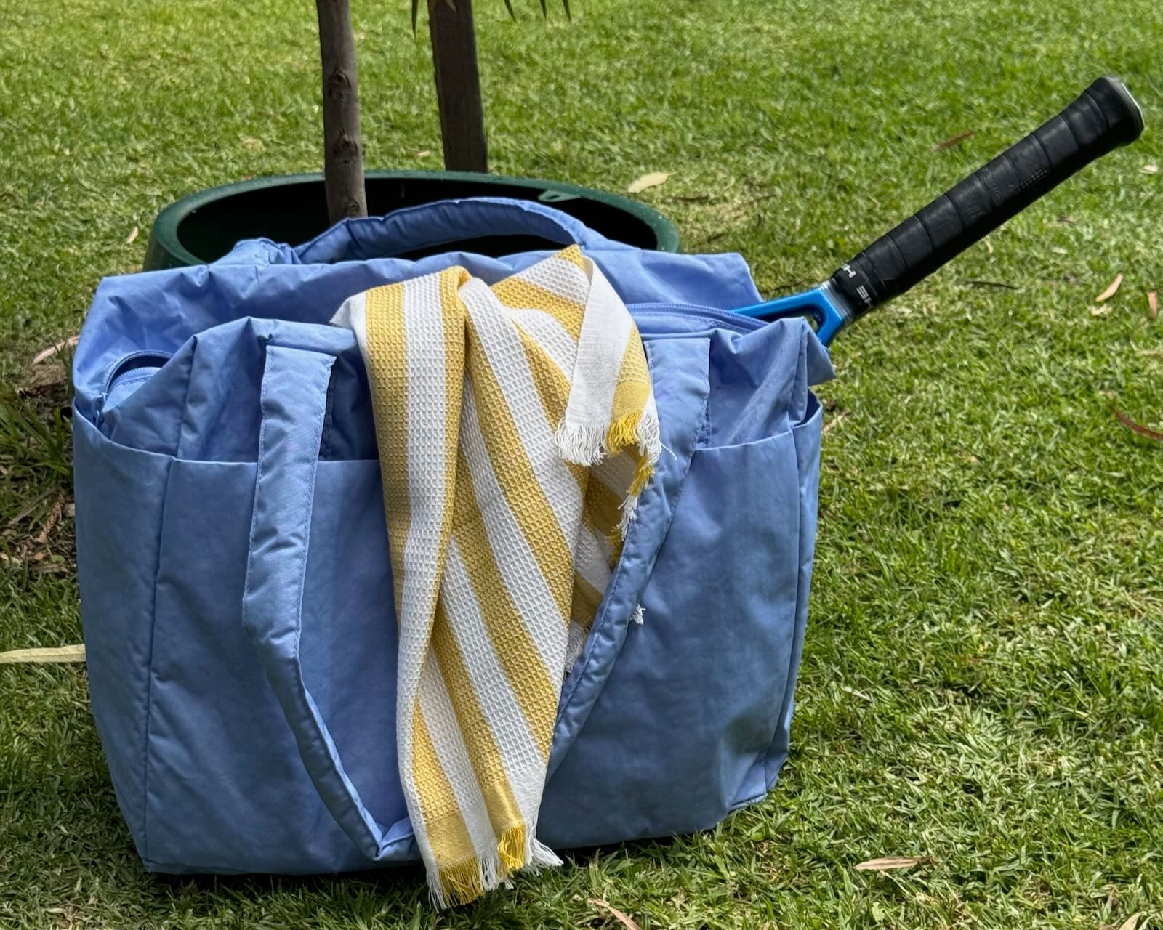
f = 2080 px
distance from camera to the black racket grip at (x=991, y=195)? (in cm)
127.6 centimeters.
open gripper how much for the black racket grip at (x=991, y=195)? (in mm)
Best guess: 35 millimeters.
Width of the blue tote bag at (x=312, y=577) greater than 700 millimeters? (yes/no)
No.
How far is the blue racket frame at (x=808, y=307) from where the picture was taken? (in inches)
Roughly 49.4 inches from the viewpoint.
